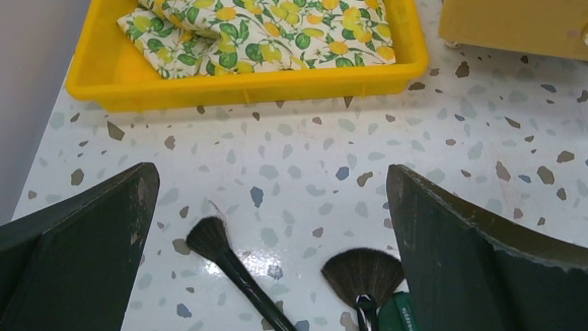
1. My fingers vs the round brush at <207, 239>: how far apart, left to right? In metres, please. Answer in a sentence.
My estimate is 0.071 meters to the left.
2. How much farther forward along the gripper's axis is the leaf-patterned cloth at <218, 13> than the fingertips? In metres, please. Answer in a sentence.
The leaf-patterned cloth at <218, 13> is 0.280 meters ahead.
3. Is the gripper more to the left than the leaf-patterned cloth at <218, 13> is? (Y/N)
N
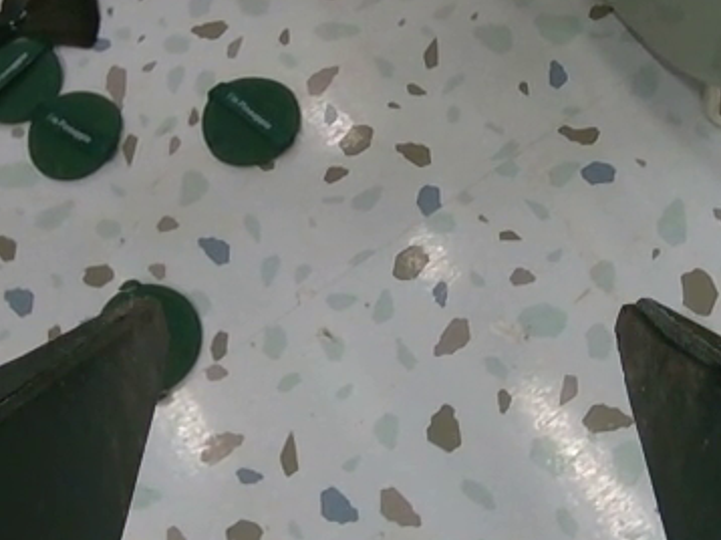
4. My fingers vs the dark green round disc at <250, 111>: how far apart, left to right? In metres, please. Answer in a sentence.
My estimate is 0.072 meters to the left.
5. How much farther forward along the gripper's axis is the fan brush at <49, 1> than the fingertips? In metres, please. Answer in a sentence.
The fan brush at <49, 1> is 0.300 meters ahead.
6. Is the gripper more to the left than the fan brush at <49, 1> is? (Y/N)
N
